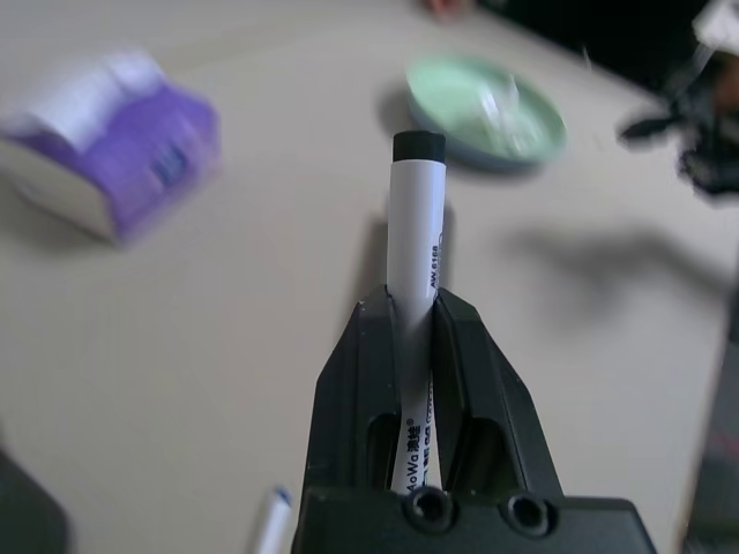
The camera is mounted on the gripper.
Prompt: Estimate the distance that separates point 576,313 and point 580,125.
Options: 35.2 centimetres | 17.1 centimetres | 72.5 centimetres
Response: 35.2 centimetres

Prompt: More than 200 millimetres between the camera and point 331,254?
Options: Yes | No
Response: Yes

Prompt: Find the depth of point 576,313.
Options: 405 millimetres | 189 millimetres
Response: 405 millimetres

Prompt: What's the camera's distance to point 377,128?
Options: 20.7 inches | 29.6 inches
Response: 20.7 inches

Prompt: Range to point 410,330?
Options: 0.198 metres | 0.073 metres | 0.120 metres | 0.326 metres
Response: 0.120 metres

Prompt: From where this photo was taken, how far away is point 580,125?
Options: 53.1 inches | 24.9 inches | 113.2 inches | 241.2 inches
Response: 24.9 inches

